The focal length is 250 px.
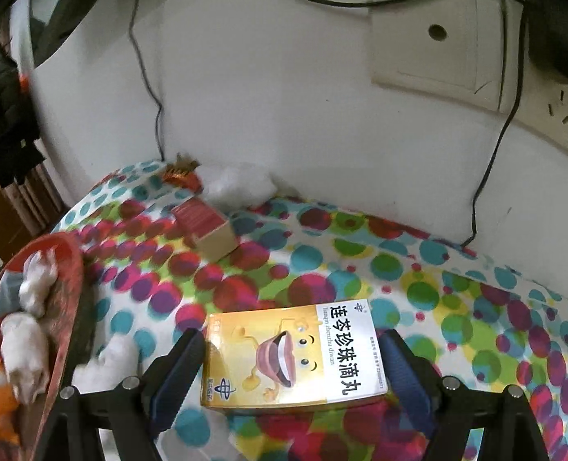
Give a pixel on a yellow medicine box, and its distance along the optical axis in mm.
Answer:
(295,358), 100 mm

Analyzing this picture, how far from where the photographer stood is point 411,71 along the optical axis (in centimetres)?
11.8

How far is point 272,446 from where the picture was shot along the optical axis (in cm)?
9.0

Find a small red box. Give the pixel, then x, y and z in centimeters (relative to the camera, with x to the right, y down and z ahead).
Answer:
(207, 228), at (-5.7, -0.2, 18.2)

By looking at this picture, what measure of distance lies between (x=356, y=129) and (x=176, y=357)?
0.180 meters

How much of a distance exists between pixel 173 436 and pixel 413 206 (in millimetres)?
231

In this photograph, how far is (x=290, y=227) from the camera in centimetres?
21.3

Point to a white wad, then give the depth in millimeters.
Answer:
(107, 366), 102 millimeters

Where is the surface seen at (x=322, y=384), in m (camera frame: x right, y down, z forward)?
(0.016, 0.064, 0.090)

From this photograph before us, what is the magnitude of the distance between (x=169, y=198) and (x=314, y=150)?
0.181 meters

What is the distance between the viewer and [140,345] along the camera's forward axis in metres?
0.141

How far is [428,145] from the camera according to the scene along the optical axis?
14.6 cm

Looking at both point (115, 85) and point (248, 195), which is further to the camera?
point (115, 85)

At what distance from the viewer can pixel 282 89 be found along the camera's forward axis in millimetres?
180

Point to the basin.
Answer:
[66, 305]

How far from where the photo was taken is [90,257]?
0.223 metres

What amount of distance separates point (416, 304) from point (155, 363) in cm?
15.1

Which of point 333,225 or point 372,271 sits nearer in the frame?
point 372,271

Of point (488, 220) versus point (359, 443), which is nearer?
point (359, 443)

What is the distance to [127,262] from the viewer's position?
0.680 ft

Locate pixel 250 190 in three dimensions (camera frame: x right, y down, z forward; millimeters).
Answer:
(-30, -37, 225)
